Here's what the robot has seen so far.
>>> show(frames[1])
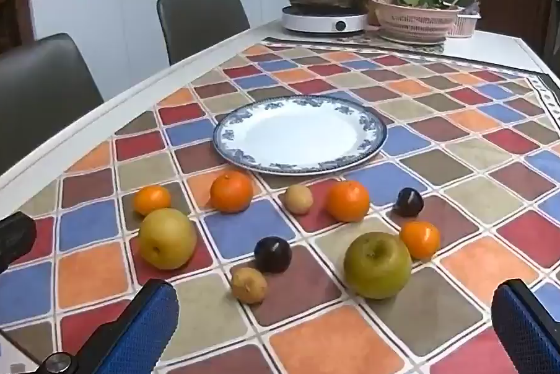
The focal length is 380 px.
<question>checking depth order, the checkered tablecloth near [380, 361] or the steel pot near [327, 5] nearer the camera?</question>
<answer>the checkered tablecloth</answer>
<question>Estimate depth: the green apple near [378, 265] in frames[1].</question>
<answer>250 mm</answer>
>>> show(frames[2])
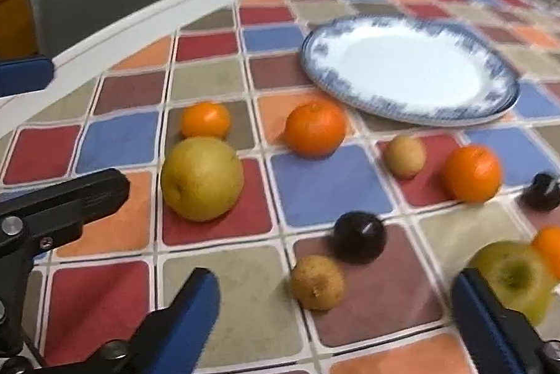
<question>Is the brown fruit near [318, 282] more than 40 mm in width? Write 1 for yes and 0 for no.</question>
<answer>0</answer>
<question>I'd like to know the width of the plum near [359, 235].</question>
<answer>32 mm</answer>
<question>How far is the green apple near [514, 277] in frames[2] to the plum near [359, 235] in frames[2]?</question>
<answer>81 mm</answer>
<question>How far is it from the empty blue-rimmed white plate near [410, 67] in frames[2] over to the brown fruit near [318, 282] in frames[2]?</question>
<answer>261 mm</answer>
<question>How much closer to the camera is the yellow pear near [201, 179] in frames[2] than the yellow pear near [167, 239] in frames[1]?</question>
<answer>79 mm</answer>
